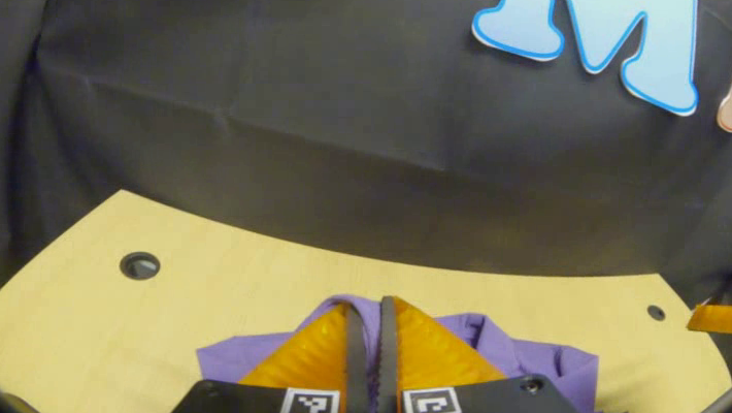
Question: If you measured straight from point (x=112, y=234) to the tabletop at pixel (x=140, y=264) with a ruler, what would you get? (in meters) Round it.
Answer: My estimate is 0.09 m.

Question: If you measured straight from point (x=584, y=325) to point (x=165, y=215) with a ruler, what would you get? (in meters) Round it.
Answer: My estimate is 0.71 m.

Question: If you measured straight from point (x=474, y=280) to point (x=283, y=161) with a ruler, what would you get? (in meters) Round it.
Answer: My estimate is 0.37 m.

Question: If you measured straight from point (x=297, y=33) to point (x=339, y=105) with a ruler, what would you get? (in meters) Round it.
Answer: My estimate is 0.12 m.

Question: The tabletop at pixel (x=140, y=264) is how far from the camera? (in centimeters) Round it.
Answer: The camera is 37 cm from the tabletop at pixel (x=140, y=264).

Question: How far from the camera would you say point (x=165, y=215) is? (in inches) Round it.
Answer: Around 19 in.

